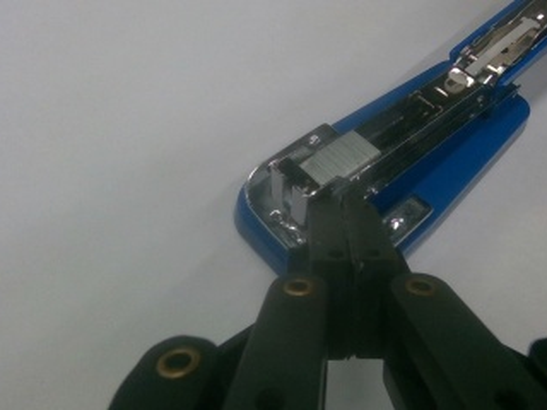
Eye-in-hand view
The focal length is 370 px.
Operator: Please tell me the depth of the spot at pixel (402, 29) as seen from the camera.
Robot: Looks like 206 millimetres.
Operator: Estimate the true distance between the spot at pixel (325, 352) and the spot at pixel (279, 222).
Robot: About 62 millimetres apart.
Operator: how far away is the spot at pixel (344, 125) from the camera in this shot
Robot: Close to 147 millimetres.
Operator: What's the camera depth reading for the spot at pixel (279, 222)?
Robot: I'd say 119 millimetres.
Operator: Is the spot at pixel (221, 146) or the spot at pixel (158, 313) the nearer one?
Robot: The spot at pixel (158, 313), by the look of it.
